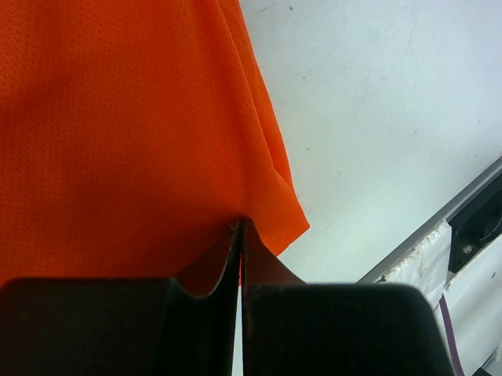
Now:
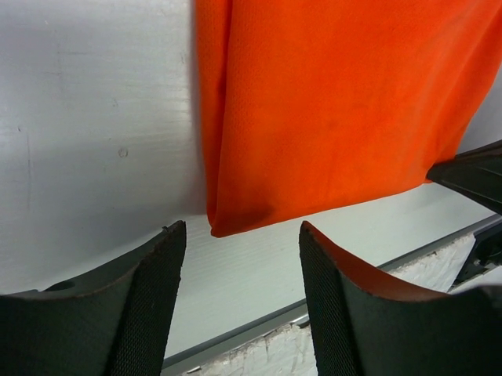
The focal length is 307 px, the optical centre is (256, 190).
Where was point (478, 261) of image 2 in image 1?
[468, 247]
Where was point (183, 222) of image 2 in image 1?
on the gripper
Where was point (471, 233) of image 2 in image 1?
[442, 220]
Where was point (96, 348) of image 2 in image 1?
on the gripper
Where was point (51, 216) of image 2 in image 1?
out of view
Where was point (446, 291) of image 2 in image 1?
[441, 288]
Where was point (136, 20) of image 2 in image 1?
out of view
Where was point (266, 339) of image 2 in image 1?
out of view
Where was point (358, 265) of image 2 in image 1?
on the gripper
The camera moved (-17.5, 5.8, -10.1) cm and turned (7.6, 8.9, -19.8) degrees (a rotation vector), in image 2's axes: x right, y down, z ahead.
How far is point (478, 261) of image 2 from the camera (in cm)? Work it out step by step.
Match in image 1: (468, 247)
Lens distortion: small
Without the rotation = (468, 247) rotated by (-7.6, -8.9, 19.8) degrees = (376, 342)
Disparity in x = 376 − 478 = -102 px
Pixels from centre = 376 − 256 = 120 px
Depth = (focal length × move right − pixels from centre × move ahead) ÷ disparity = (307 × (-17.5) − 120 × (-10.1)) ÷ (-102) = (-5372.5 − (-1212)) ÷ (-102) = -4160.5 ÷ (-102) = 40.8 cm
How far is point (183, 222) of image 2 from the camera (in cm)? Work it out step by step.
Match in image 1: it moves with the camera, so can't triangulate
Depth ≈ 14.5 cm
